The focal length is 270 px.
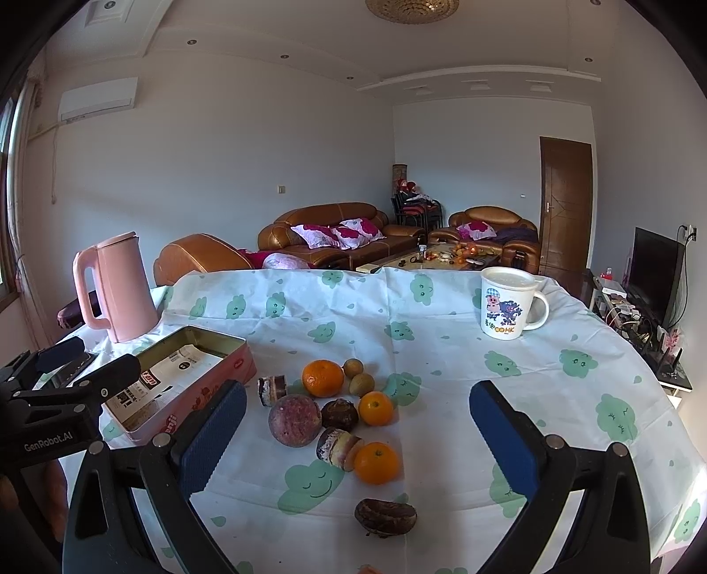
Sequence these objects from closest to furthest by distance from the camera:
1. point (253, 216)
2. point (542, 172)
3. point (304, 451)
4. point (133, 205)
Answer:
point (304, 451), point (133, 205), point (253, 216), point (542, 172)

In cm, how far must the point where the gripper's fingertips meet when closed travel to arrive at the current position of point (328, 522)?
13.2

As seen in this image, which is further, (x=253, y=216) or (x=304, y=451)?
(x=253, y=216)

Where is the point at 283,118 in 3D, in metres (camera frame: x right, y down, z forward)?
(-0.871, -2.218, 2.603)

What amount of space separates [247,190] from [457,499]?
3005 mm

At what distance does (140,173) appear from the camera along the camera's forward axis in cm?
160.5

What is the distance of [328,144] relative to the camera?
10.593 ft

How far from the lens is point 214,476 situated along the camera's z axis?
184mm

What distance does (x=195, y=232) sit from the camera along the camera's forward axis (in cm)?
220.5

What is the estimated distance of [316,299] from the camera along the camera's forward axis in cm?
51.7

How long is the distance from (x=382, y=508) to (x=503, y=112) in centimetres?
485.2

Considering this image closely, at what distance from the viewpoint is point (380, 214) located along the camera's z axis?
386.4 centimetres

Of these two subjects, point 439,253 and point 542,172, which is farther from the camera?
point 542,172

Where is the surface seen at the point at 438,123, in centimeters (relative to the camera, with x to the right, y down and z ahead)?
(137.6, -305.9, 371.2)

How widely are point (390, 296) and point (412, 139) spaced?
4.704 m

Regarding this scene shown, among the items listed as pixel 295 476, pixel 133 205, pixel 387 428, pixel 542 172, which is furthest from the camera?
pixel 542 172

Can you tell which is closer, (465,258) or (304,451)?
(304,451)

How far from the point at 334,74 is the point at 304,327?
396.1 centimetres

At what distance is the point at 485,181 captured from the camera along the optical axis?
3.638 metres

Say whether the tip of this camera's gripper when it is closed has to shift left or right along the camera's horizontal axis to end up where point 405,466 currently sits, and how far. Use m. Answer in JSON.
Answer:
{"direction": "right", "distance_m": 0.041}

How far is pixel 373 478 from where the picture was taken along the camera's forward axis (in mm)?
178

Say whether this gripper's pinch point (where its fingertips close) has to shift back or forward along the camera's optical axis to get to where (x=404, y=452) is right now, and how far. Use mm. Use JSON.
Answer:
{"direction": "forward", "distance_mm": 87}

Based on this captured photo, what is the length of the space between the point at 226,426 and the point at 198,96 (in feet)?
10.199

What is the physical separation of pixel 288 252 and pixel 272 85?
84.95 inches

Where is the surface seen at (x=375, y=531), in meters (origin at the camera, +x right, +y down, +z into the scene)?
(0.012, 0.150, 0.132)

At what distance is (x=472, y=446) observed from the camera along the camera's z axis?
0.701ft

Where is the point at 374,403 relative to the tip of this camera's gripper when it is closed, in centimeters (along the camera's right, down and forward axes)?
(1.6, 5.6, 11.2)
